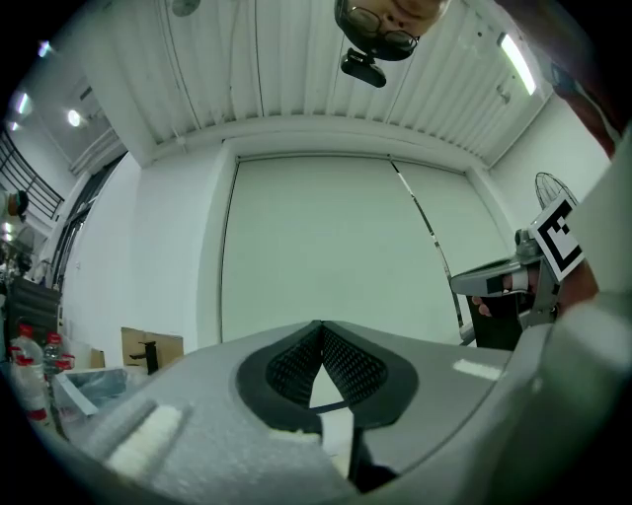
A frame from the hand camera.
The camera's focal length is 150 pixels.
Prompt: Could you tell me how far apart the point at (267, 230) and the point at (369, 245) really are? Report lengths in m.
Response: Just about 0.746 m.

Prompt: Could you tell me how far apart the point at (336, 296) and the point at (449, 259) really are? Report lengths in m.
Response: Just about 1.097 m.

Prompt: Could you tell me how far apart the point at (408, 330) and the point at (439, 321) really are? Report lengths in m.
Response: Just about 0.311 m.

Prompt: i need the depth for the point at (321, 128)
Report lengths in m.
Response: Roughly 1.264 m.

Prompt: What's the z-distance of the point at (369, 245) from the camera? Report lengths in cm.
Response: Estimated at 104.8 cm.

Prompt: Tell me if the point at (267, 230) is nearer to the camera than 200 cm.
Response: Yes.

